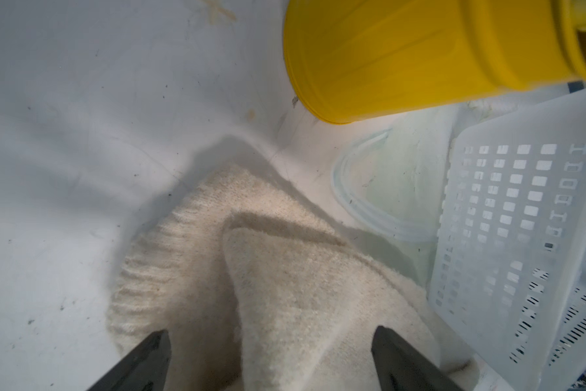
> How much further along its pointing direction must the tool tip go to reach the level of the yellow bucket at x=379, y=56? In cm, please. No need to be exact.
5 centimeters.
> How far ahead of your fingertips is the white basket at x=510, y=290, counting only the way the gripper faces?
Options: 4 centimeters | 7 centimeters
7 centimeters
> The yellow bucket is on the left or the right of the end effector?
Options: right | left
right
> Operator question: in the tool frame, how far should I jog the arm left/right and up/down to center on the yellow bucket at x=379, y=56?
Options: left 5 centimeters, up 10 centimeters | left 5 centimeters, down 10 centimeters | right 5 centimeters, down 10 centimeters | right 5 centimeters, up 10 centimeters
right 5 centimeters, up 10 centimeters
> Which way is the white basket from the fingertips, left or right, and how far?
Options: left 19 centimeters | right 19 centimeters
right 19 centimeters
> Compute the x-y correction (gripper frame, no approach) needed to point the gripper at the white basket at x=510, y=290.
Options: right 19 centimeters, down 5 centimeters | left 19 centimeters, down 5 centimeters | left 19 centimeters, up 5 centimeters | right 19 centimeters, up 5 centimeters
right 19 centimeters, down 5 centimeters
